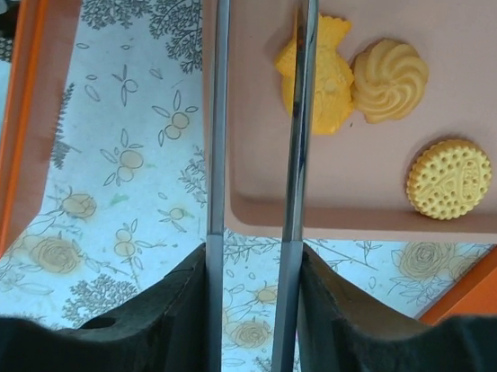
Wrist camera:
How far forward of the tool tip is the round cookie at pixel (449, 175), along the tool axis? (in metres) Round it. 0.07 m
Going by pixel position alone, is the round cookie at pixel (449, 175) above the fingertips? yes
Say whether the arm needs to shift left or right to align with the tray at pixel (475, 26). right
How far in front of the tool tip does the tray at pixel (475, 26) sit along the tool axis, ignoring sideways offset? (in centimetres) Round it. 11 cm
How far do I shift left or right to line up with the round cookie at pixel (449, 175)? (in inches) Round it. right 4 in
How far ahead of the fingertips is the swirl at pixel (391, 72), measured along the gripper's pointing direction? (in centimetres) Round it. 9 cm
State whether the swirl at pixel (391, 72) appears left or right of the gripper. right
